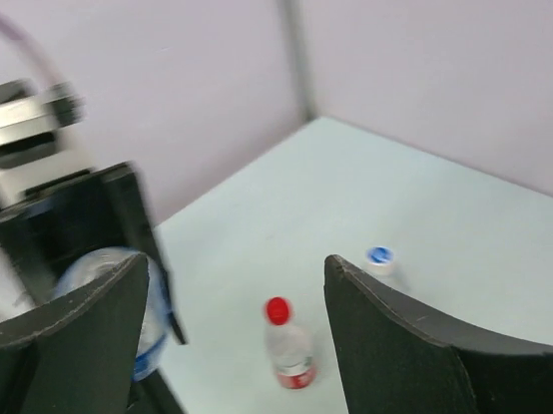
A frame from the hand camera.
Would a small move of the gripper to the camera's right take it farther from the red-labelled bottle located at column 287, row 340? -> no
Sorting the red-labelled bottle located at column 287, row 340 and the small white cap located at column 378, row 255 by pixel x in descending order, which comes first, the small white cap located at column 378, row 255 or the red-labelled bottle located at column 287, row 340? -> the small white cap
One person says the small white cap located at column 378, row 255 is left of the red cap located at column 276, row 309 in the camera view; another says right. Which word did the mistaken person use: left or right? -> left
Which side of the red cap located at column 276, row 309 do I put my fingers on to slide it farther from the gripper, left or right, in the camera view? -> left
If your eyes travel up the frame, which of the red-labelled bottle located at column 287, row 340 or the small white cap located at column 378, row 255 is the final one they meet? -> the small white cap
